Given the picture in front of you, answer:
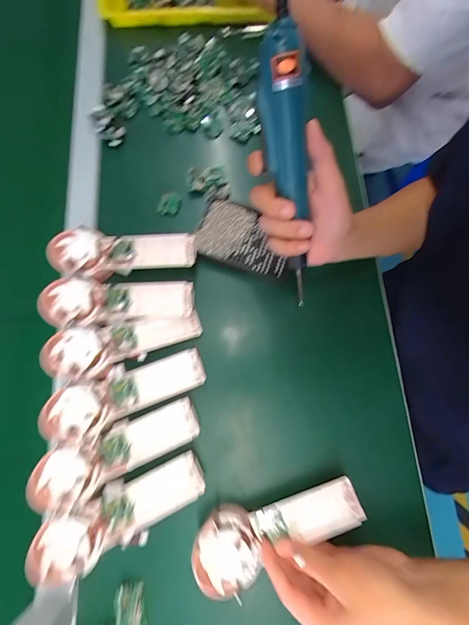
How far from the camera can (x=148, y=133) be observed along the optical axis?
0.47 metres

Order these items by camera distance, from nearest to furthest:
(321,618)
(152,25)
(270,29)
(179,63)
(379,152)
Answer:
(270,29), (321,618), (179,63), (152,25), (379,152)

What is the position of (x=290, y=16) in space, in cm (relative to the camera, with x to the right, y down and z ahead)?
(4.3, -23.0, 23.2)

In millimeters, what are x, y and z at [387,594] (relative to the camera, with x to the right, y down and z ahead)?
(126, 232, 246)

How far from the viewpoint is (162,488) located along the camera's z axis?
32.3cm

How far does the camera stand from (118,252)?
0.39m

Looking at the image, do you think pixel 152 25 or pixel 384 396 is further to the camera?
pixel 152 25

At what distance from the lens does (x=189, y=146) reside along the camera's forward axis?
1.575 feet

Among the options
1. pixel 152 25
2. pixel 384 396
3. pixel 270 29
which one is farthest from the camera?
pixel 152 25

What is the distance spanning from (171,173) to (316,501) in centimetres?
52.5

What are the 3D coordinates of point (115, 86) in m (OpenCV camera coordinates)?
(-0.191, -0.361, 0.478)

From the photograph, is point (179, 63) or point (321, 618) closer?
point (321, 618)

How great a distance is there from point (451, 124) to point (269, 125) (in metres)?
0.63

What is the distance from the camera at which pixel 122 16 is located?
50.8 cm

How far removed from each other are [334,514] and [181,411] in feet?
0.64

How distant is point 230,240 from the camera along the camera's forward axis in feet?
1.35

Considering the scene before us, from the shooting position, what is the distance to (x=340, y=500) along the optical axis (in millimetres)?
316

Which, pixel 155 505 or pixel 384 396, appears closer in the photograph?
pixel 155 505

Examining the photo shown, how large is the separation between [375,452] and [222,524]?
21.3 cm

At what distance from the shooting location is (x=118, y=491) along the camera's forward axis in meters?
0.32

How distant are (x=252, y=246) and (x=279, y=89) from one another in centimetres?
19.1

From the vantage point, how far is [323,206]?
0.30 m

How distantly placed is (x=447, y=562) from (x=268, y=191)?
380 mm
